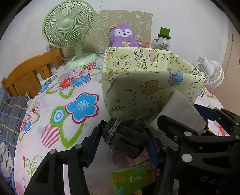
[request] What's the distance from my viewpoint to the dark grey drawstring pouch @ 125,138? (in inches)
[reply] 3.6 in
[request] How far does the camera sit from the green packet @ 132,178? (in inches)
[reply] 3.3 in
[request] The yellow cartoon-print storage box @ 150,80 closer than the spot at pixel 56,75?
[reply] Yep
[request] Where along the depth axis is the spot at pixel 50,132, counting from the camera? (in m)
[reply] 0.149 m
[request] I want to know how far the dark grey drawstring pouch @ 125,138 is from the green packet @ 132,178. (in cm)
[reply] 5.6 cm
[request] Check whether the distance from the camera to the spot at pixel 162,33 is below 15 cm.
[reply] Nope
